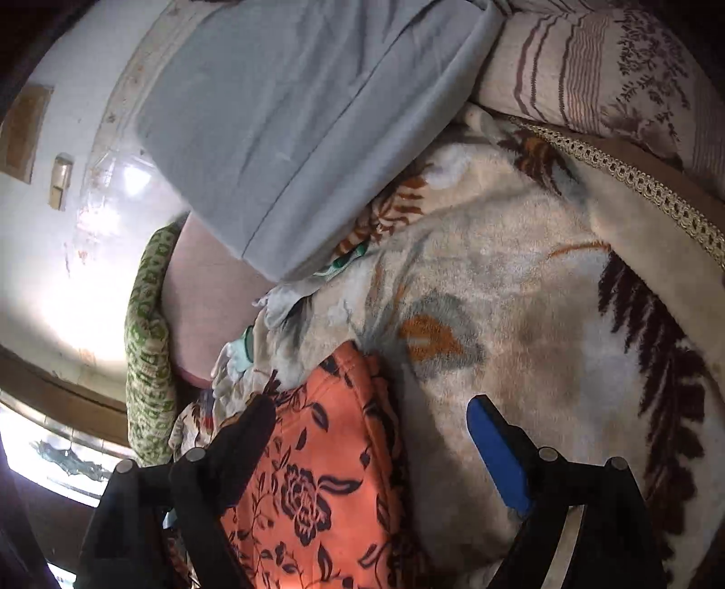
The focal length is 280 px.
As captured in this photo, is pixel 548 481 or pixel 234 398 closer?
pixel 548 481

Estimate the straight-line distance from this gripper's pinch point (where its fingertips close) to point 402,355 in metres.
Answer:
0.070

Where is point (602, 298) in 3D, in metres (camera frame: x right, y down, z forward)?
(0.122, -0.011, 0.107)

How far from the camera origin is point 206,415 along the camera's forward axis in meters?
0.495

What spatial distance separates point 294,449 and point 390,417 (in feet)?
0.345

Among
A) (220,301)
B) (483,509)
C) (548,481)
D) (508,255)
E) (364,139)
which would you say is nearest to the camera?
(548,481)

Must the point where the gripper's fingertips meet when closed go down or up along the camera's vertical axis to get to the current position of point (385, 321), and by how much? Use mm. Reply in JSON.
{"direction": "up", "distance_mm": 35}

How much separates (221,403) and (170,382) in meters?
0.190

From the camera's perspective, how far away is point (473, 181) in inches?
7.21

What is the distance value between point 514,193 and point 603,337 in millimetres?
114

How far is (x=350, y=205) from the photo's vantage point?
208mm

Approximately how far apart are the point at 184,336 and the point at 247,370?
0.200 meters

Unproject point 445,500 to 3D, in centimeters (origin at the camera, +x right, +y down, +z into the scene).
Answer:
(4.6, 10.8, 13.7)

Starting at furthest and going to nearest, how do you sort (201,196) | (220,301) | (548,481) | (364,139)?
(220,301)
(201,196)
(364,139)
(548,481)

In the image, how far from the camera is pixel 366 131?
17.5 cm

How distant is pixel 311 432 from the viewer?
0.210 m

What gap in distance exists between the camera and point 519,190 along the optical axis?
158mm

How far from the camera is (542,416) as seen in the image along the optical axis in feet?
0.375

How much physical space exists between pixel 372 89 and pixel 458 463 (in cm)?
26.5

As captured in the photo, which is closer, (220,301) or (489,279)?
(489,279)

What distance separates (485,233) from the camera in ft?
0.557

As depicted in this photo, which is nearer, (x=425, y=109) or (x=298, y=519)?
(x=425, y=109)

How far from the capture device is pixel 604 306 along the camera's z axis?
0.105 metres

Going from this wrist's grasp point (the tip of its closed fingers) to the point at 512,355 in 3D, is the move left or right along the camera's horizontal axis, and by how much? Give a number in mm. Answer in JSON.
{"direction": "right", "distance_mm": 78}

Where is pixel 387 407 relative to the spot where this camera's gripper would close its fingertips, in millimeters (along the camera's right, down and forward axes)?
(12, 22, 50)

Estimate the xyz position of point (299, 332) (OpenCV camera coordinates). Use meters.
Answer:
(-0.082, 0.016, 0.326)

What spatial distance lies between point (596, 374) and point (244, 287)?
42.5 centimetres
